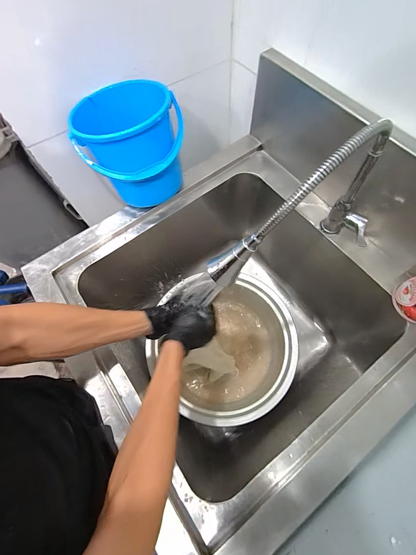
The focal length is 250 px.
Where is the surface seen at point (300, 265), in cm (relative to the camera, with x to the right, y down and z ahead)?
(28.2, -3.7, 75.5)

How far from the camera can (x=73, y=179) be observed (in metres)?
0.604

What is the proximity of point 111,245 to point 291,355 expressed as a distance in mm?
510

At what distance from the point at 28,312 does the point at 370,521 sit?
498 millimetres

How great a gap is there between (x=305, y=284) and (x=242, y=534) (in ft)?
2.028

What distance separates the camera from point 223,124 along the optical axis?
0.698 m

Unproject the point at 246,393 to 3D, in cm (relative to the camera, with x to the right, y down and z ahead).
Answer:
(11.2, 33.5, 71.4)

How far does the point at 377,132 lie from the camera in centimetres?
28.7

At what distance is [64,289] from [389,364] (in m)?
0.641

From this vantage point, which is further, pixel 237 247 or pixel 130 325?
pixel 130 325

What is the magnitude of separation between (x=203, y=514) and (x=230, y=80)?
875mm

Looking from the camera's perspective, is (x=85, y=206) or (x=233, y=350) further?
(x=233, y=350)

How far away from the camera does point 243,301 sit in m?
0.824

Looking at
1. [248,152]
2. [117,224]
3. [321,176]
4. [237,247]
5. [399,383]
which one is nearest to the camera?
[321,176]

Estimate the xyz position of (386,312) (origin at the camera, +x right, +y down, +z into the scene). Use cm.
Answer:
(36.5, 7.1, 50.3)

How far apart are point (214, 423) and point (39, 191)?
0.951 m

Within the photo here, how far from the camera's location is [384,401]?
40.1cm

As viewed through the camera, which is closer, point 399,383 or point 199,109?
point 399,383

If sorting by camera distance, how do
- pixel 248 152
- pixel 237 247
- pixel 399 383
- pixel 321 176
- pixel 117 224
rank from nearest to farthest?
pixel 321 176 < pixel 237 247 < pixel 399 383 < pixel 117 224 < pixel 248 152

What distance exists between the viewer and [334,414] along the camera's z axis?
0.407 m

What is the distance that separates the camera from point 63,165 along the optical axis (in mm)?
565

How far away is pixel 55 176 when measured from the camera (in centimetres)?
58.3

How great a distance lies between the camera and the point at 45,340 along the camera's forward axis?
0.330 metres
